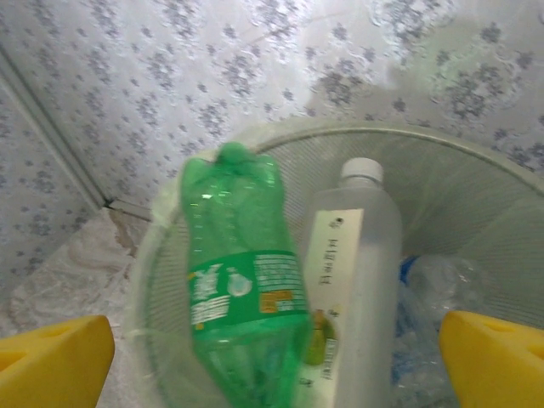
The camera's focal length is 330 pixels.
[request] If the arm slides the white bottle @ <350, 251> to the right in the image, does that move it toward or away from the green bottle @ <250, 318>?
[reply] away from
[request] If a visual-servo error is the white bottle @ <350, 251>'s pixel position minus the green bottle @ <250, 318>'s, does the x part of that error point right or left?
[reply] right
